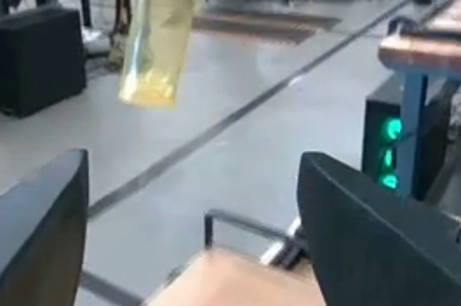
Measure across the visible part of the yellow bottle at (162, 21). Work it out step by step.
Actual size ~ 2.0 cm
Endpoints: (133, 17), (190, 25)
Size in pixels = sqrt((190 - 133)**2 + (25 - 17)**2) = 58 px
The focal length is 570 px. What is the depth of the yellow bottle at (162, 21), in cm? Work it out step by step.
Depth = focal length * actual size / size in pixels = 570 * 2.0 / 58 = 19.7 cm
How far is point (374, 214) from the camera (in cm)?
7.7
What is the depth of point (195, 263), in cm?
46.4
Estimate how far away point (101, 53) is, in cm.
429.0
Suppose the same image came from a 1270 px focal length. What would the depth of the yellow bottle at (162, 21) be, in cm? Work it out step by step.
Depth = focal length * actual size / size in pixels = 1270 * 2.0 / 58 = 43.8 cm
